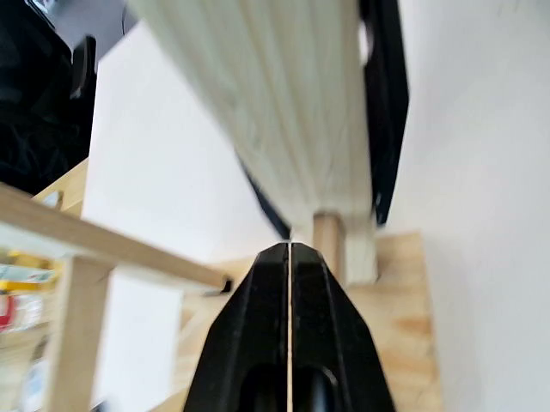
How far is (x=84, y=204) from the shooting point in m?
0.454

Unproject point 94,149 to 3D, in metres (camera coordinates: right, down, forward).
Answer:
(-0.350, -0.142, 0.480)

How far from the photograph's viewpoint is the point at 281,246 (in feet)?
0.282

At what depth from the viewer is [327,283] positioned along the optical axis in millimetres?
70

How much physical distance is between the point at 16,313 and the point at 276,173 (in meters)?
0.637

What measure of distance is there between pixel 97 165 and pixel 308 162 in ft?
1.679

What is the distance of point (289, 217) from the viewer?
0.126 meters

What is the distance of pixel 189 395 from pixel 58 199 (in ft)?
2.046

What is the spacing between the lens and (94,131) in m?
0.492

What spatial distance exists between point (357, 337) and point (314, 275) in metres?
0.019

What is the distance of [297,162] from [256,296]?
5.1cm

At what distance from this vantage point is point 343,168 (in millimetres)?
95

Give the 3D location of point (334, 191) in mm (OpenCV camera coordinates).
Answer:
(21, -15, 107)

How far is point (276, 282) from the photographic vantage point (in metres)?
0.070

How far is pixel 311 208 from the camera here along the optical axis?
0.118 metres

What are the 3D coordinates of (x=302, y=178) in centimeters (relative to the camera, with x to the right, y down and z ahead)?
(0.7, -1.9, 10.1)

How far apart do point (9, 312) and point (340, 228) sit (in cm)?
65.2

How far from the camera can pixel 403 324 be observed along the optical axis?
183 millimetres
